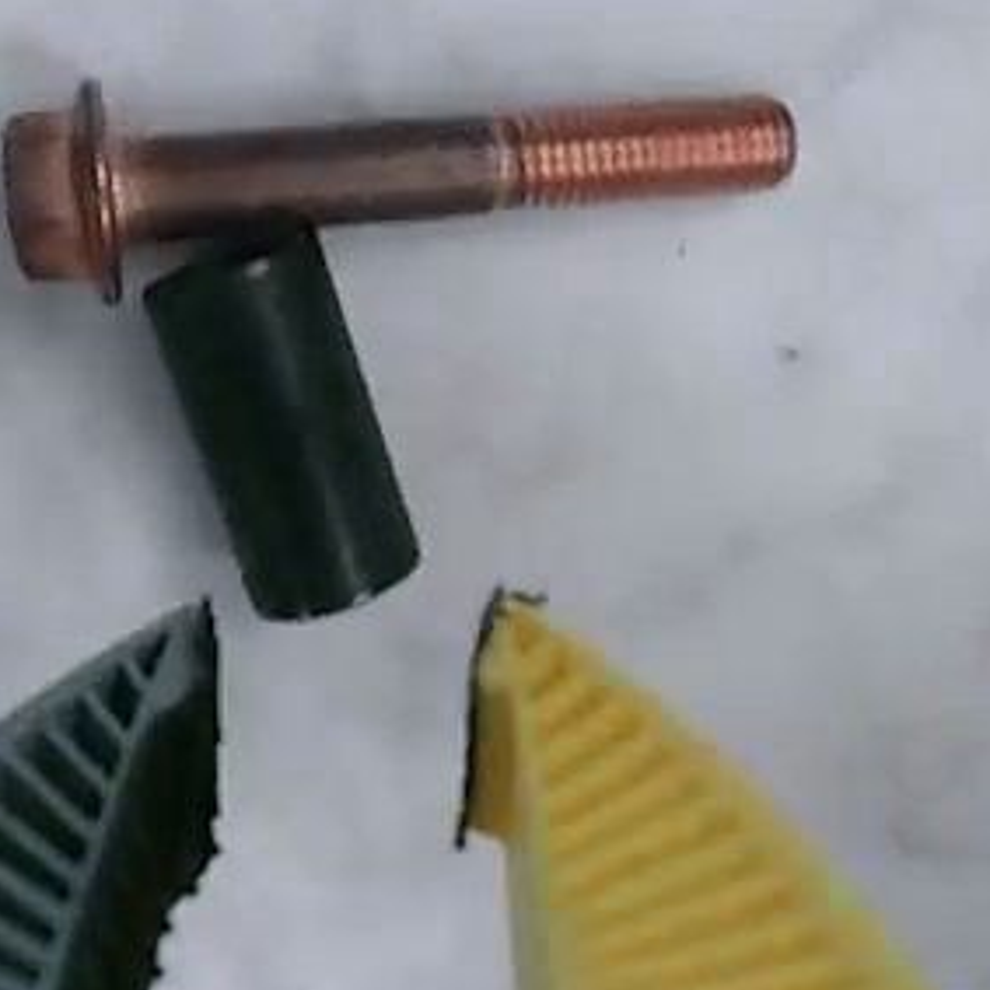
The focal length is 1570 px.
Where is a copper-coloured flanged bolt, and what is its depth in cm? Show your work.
Position in the image: (397, 169)
Opposite edges: (4, 189), (661, 199)
Apparent size = √((661 - 4)² + (199 - 189)²) = 657 px
Real size ≈ 6.3 cm
Distance = focal length × real size / apparent size = 1570 × 6.3 / 657 = 15.1 cm
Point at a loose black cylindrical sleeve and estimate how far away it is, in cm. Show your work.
Position in the image: (285, 425)
Opposite edges: (217, 233), (348, 607)
Apparent size = √((348 - 217)² + (607 - 233)²) = 396 px
Real size ≈ 3.8 cm
Distance = focal length × real size / apparent size = 1570 × 3.8 / 396 = 15.1 cm
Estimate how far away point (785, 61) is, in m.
0.16
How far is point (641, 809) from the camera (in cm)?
10.2
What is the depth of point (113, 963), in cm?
9.8
